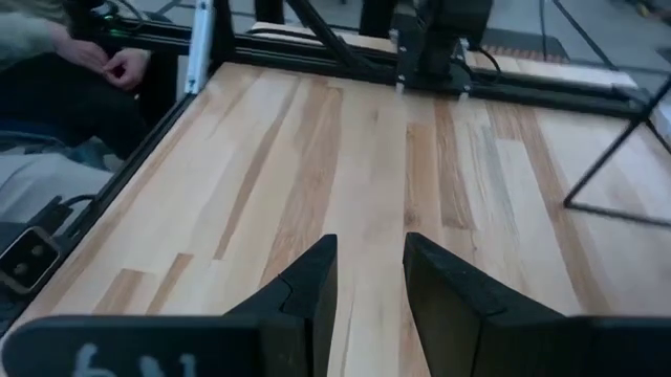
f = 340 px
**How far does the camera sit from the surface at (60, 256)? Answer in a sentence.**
Looking through the camera, the surface at (60, 256) is about 31.0 cm away.

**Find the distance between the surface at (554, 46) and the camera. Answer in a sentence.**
Looking through the camera, the surface at (554, 46) is about 284.7 cm away.

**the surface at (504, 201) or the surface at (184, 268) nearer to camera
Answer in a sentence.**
Of the surface at (504, 201) and the surface at (184, 268), the one in front from the camera's view is the surface at (184, 268).

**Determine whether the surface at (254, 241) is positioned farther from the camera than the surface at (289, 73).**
no

